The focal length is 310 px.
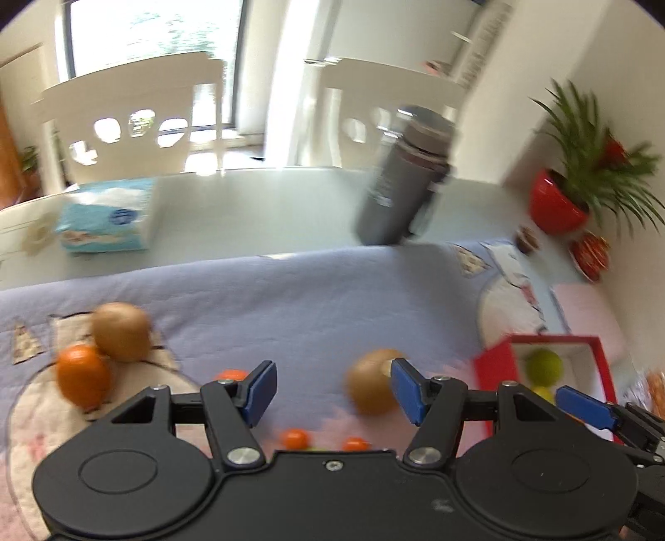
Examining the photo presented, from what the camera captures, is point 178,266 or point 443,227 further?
point 443,227

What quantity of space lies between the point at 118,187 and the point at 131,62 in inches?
9.40

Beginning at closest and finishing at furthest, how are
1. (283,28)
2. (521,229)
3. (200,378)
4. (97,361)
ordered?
(97,361) < (200,378) < (521,229) < (283,28)

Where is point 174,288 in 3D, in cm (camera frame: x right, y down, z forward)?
(-16.5, -0.3, 29.1)

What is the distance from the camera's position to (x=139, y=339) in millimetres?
232

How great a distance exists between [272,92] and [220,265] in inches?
53.93

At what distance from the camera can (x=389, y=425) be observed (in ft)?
0.907

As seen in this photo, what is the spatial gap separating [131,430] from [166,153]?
53.3 centimetres

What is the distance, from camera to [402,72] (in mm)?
480

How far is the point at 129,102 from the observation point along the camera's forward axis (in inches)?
13.93

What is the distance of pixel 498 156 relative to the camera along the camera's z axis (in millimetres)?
626

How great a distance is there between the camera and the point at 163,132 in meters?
0.423

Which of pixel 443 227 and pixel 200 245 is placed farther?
pixel 443 227

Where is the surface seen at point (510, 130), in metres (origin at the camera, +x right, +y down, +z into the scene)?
(0.416, -0.377, 0.567)

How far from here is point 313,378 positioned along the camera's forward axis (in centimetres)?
28.6

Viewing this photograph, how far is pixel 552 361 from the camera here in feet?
1.032

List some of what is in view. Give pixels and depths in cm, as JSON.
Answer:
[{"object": "tissue pack", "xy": [106, 220], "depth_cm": 29.0}, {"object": "cloth", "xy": [290, 300], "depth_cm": 32.0}, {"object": "tabletop", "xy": [258, 212], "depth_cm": 41.3}, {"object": "kiwi", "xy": [371, 382], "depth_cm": 25.7}]

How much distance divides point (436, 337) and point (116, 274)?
37.1 cm
